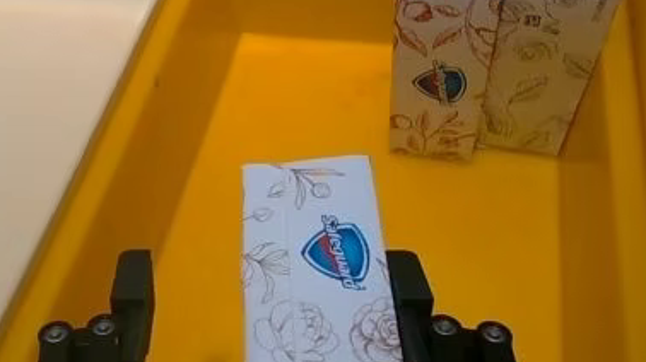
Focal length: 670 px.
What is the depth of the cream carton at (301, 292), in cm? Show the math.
Actual size ≈ 3.3 cm
Endpoints: (242, 295), (387, 288)
Size in pixels = √((387 - 242)² + (295 - 288)²) = 145 px
Depth = focal length · actual size / size in pixels = 670 · 3.3 / 145 = 15.2 cm
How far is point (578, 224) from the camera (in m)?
0.244
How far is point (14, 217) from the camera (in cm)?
31.9
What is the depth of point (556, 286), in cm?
25.3
